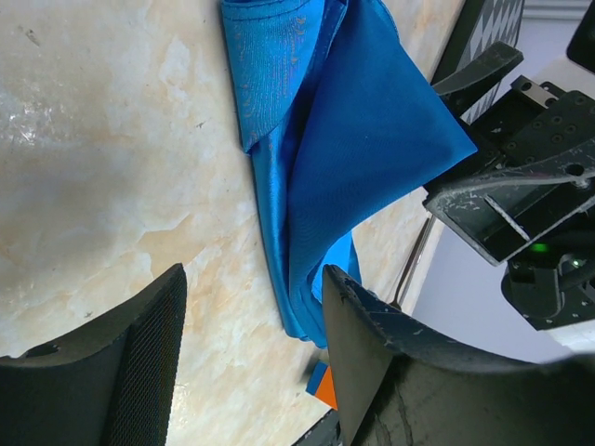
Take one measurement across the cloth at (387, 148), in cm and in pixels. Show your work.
Real span ≈ 10.4 cm
Edge pixels: (255, 177), (463, 133)
Span in the image = √((463 - 255)² + (177 - 133)²) = 213 px
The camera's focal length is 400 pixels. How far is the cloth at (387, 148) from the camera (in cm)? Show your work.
Distance = focal length × real span / span in the image = 400 × 10.4 / 213 = 19.5 cm
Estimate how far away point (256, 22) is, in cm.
15.4
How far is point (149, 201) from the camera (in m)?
0.163
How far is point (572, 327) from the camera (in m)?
0.333
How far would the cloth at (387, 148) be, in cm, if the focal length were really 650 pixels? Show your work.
Distance = focal length × real span / span in the image = 650 × 10.4 / 213 = 31.7 cm
